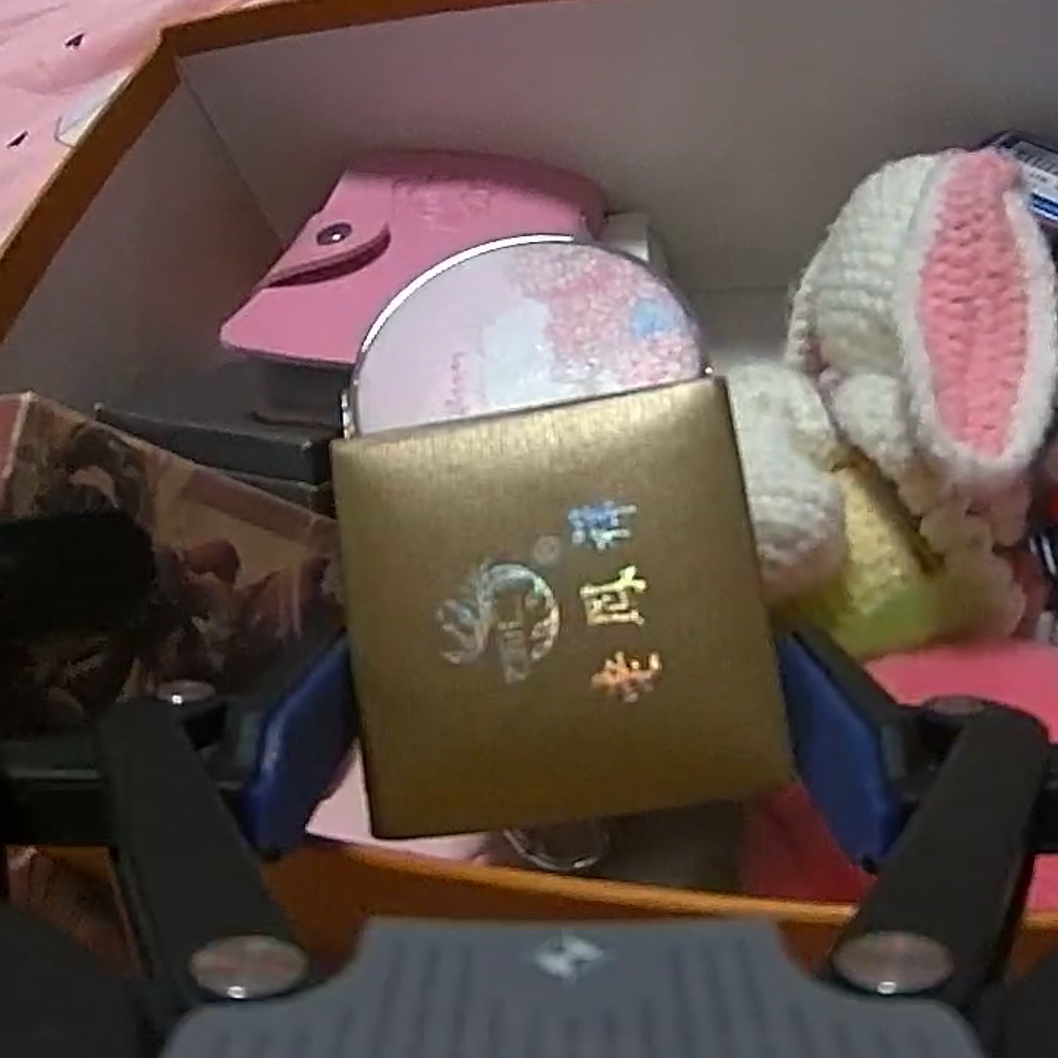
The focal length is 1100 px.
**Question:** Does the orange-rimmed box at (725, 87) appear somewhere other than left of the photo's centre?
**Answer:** Yes.

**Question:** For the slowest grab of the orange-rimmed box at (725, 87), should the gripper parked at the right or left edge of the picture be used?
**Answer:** Left.

